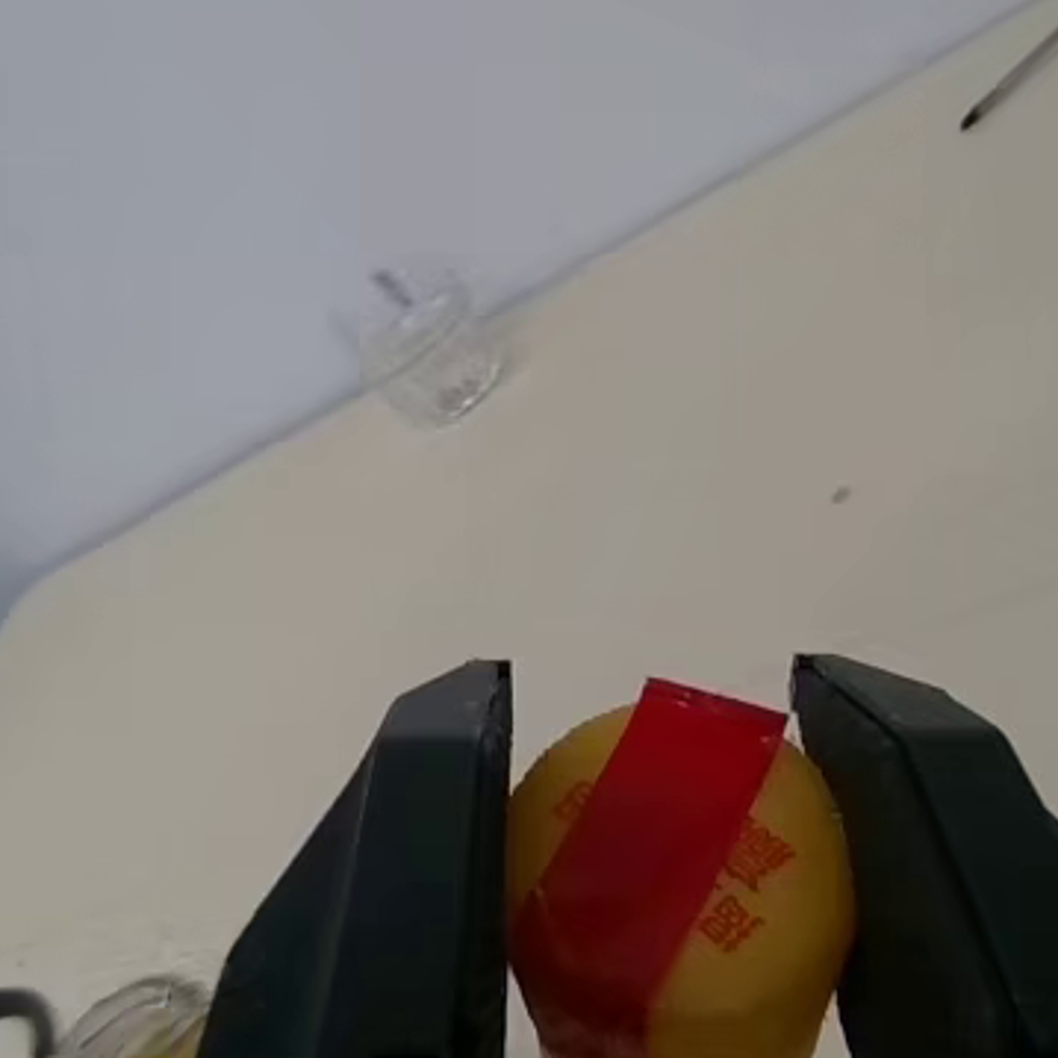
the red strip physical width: 1 cm
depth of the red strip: 8 cm
